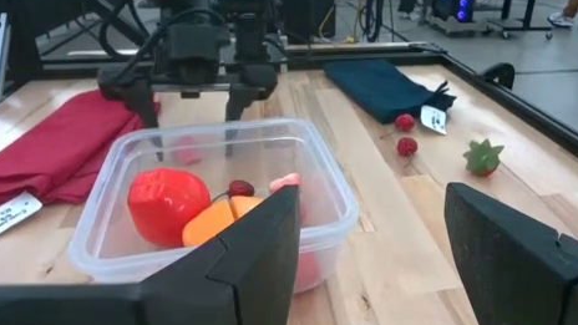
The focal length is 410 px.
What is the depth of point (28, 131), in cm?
46.2
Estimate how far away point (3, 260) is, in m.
0.304
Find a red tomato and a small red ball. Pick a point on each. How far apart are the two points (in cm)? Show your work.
Red tomato: pixel (168, 193), depth ~ 29.6 cm
Small red ball: pixel (406, 145), depth ~ 46.1 cm
Offset in the image plane ~ 20.6 cm
Depth offset = 46.1 - 29.6 = 16.5 cm
Distance = sqrt(offset in the image plane**2 + depth offset**2) = sqrt(20.6**2 + 16.5**2) = 26.4 cm
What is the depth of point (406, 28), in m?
4.366
